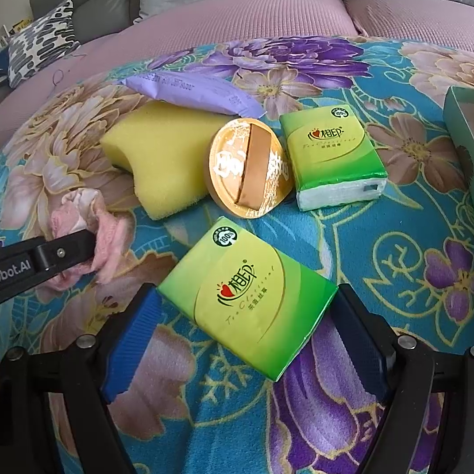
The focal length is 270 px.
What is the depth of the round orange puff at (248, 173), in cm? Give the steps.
Actual span ≈ 4.8 cm
Edges: (221, 128), (270, 210)
Span in the image = sqrt((270 - 221)^2 + (210 - 128)^2) = 96 px
Distance = focal length * actual span / span in the image = 270 * 4.8 / 96 = 13.5 cm
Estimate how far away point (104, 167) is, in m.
0.209
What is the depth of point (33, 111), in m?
0.587
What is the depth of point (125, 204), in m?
0.177
